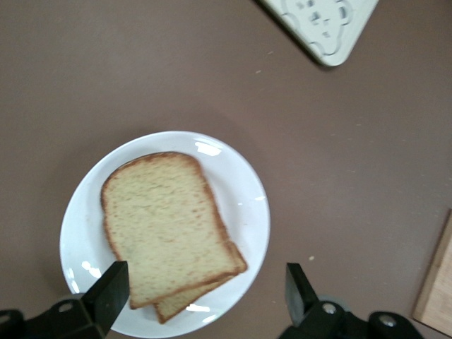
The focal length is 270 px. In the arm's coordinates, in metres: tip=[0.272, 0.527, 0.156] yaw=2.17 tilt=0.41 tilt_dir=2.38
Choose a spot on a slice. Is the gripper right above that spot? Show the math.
Slice: pixel (164, 226)
Where the gripper would land: (166, 225)
Gap right in the picture ≈ -0.003 m
Gap up in the picture ≈ -0.001 m
Picture right, in the arm's axes = (cos(yaw), sin(yaw)) = (cos(2.17), sin(2.17)) = (-0.564, 0.826)
Picture up, in the arm's axes = (-sin(yaw), cos(yaw)) = (-0.826, -0.564)
Move = gap right × picture right + gap up × picture up = -0.003 × (-0.564, 0.826) + (-0.001) × (-0.826, -0.564) = (0.003, -0.002) m
New position = tip + move = (0.272, 0.527) + (0.003, -0.002) = (0.275, 0.525) m
Distance to move = √(0.003² + (-0.002)²) = 0.004 m
Lined up (within 0.02 m)? 0.004 < 0.02, so yes
